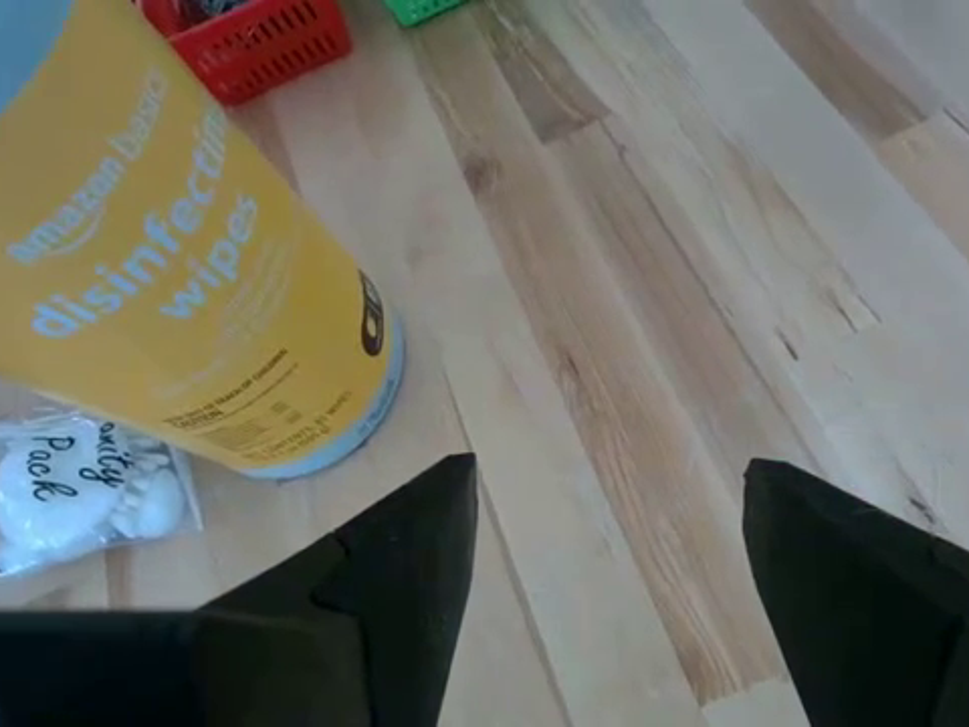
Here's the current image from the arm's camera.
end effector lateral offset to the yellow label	left: 12 cm
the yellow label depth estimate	17 cm
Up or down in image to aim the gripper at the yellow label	up
